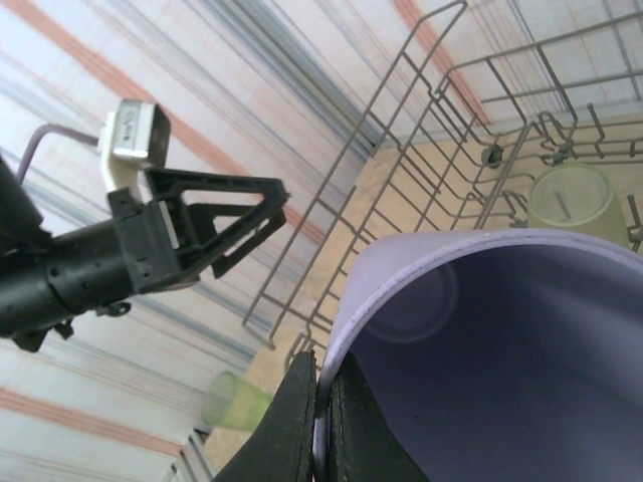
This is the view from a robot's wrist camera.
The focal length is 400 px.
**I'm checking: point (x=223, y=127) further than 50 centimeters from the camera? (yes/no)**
yes

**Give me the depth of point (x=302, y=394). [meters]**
0.072 meters

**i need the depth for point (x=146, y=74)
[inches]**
26.9 inches

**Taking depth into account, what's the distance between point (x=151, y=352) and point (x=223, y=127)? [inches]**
17.7 inches

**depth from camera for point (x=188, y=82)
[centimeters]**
72.1 centimeters

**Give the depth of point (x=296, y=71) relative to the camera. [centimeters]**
81.4 centimeters

